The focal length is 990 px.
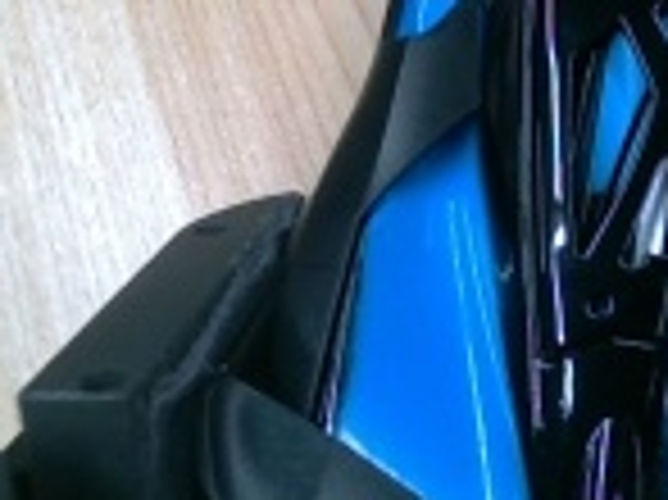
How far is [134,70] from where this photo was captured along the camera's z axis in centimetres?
13.5

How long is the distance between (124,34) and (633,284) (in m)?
0.088

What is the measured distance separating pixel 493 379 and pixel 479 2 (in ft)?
0.106

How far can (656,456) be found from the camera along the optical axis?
6.8cm

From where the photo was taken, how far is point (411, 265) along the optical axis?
0.077 metres

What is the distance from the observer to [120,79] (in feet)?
0.441

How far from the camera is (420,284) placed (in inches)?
3.01

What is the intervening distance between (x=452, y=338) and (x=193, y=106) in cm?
6.6

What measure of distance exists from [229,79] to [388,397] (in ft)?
0.222

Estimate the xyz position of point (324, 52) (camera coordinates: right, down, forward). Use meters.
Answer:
(-0.001, -0.026, 0.130)

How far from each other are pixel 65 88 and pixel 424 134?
2.73 inches

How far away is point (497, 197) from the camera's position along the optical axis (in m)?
0.076

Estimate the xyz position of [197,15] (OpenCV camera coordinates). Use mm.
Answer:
(-17, -31, 136)

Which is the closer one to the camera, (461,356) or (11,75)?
(461,356)

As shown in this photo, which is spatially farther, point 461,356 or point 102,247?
point 102,247

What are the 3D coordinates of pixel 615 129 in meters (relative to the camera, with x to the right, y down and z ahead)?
(0.022, -0.009, 0.074)

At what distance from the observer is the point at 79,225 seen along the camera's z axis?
12.7 cm

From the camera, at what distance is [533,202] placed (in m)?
0.075

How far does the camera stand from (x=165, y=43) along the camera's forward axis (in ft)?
0.444
